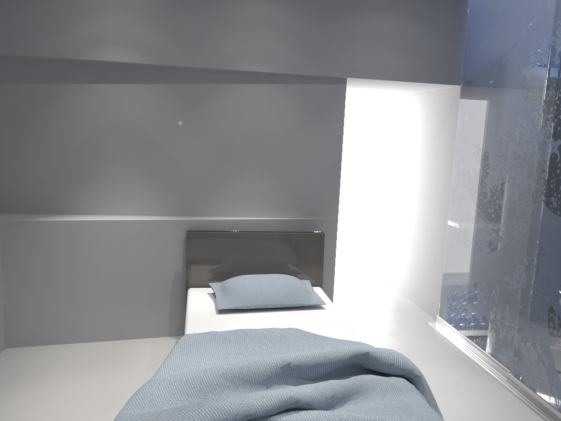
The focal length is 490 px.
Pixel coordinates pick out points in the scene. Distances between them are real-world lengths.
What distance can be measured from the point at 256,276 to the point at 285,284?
0.21 meters

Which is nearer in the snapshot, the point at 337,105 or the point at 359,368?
the point at 359,368

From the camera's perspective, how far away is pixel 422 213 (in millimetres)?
4547

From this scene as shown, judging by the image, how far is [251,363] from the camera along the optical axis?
2.10 m

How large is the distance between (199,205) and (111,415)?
1604 mm

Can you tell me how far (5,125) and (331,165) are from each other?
2.38m

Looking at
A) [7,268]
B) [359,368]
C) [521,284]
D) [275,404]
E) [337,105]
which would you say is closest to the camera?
[275,404]

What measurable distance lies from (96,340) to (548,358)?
2.99m

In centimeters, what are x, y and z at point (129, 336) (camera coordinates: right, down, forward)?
(-112, 93, 360)

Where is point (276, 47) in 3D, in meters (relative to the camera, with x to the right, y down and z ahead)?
(-0.03, -1.20, 3.58)

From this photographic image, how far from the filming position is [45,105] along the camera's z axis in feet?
11.2

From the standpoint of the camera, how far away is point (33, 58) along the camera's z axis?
3.37m

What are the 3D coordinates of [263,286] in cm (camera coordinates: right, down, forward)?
(-11, 50, 320)

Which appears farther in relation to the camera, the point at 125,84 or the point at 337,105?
the point at 337,105

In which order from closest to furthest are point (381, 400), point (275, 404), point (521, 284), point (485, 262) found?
point (275, 404) < point (381, 400) < point (521, 284) < point (485, 262)

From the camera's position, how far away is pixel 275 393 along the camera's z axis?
5.96 ft

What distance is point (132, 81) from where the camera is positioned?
3495 millimetres

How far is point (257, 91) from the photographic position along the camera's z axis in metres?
3.65

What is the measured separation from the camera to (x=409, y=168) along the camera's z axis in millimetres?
4849

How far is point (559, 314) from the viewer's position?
2.75 m

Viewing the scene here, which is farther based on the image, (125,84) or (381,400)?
(125,84)

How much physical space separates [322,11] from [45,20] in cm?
192

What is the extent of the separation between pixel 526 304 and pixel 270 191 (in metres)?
1.92
